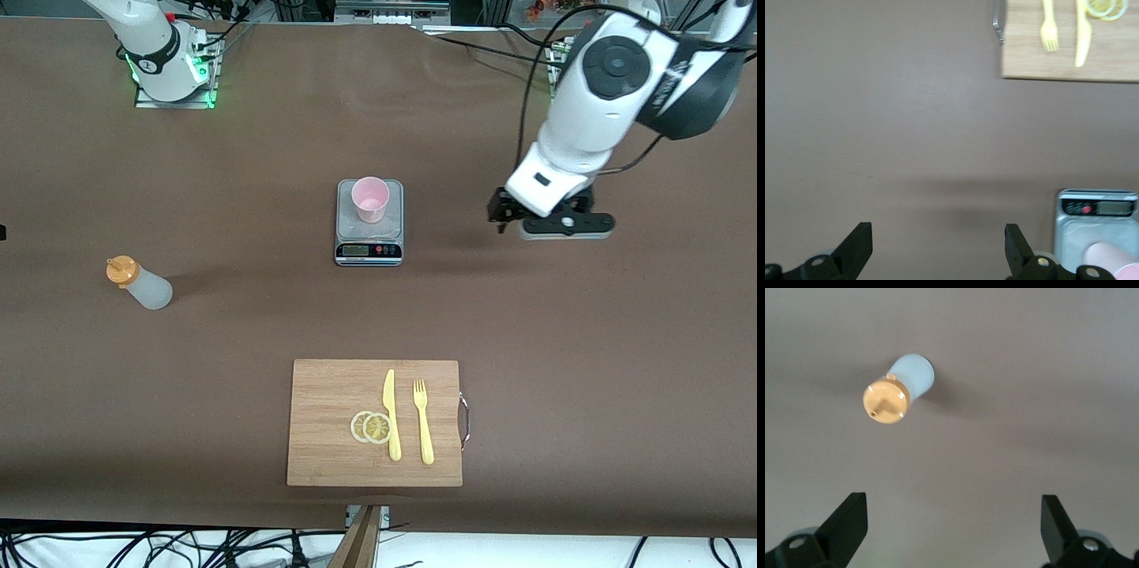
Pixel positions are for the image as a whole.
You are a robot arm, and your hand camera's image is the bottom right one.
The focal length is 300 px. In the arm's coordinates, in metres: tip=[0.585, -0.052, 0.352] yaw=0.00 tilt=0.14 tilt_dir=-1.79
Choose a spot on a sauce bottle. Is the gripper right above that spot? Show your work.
Sauce bottle: at (898, 391)
Where the gripper would land: (974, 374)
Error right in the picture ≈ -0.086 m
Error up in the picture ≈ 0.011 m (measured in the arm's xy plane; from this camera angle, the point appears below the landing spot)
Picture right, in the arm's axes = (cos(yaw), sin(yaw)) = (cos(0.00), sin(0.00)) = (1.000, 0.000)
Picture up, in the arm's axes = (-sin(yaw), cos(yaw)) = (0.000, 1.000)
Move = error right × picture right + error up × picture up = -0.086 × (1.000, 0.000) + 0.011 × (0.000, 1.000) = (-0.086, 0.011) m
Goal = tip + move = (0.585, -0.052) + (-0.086, 0.011) = (0.499, -0.041) m
Length of the move = √((-0.086)² + 0.011²) = 0.087 m
Lined up (within 0.02 m)? 0.087 ≥ 0.02, so no
